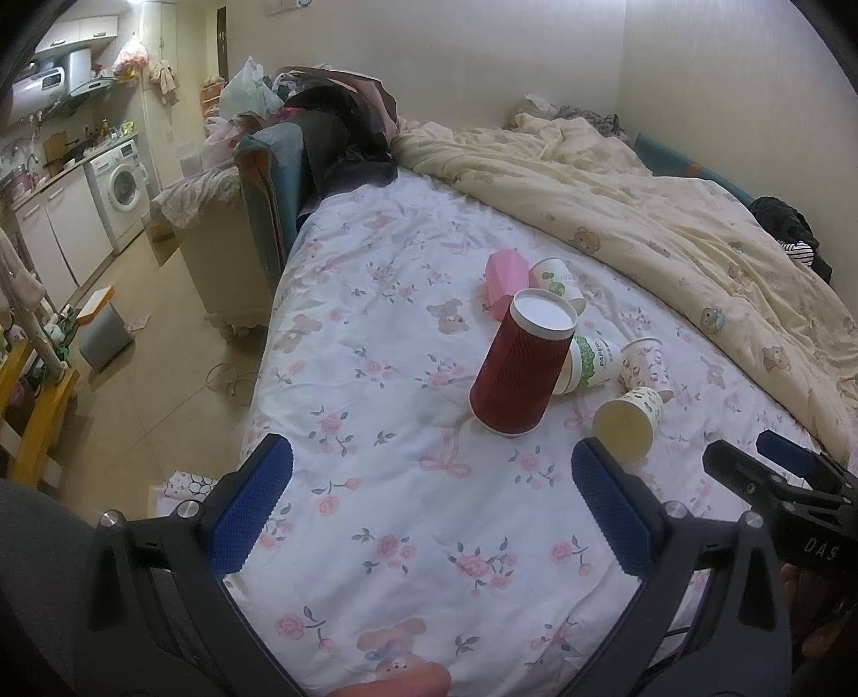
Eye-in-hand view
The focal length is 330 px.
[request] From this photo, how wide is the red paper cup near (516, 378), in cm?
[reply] Approx. 6.6 centimetres.
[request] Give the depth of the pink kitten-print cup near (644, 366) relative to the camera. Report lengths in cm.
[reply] Approx. 32.8 centimetres.
